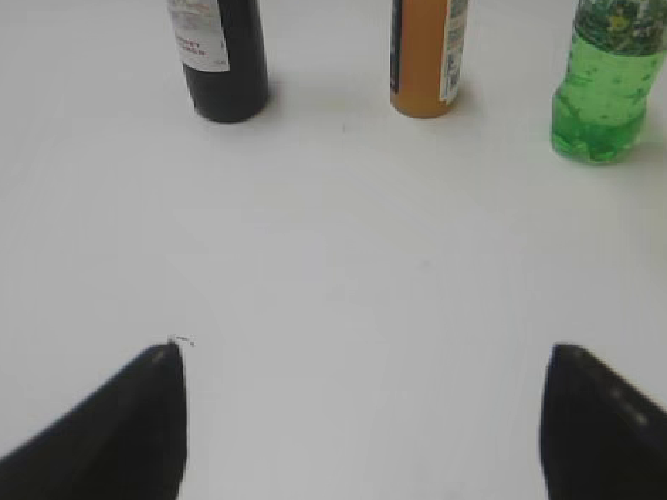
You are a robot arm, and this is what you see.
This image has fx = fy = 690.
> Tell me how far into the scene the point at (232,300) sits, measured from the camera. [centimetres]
41.1
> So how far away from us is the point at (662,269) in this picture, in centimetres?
40.9
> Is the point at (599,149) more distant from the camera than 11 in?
yes
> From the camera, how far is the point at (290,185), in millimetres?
470
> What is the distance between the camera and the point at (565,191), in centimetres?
45.5
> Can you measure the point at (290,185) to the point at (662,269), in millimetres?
237
